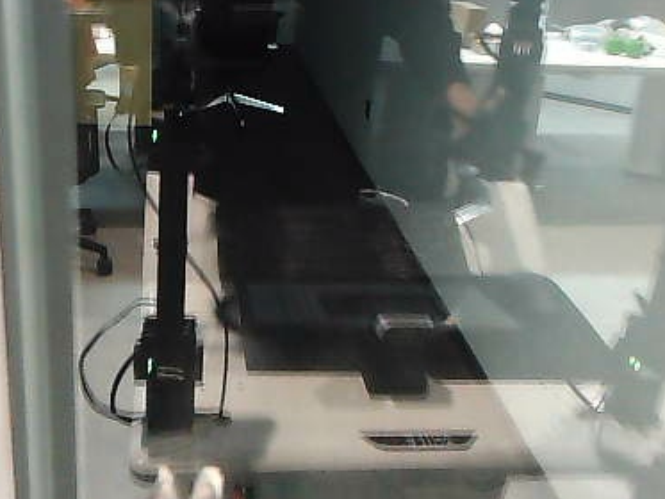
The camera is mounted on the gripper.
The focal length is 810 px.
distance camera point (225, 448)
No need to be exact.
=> 101 centimeters.
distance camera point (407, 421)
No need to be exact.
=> 109 centimeters.
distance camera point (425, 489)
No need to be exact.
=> 102 centimeters.
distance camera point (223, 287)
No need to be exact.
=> 133 centimeters.
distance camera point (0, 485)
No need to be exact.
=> 23 centimeters.
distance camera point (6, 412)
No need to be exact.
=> 22 centimeters.
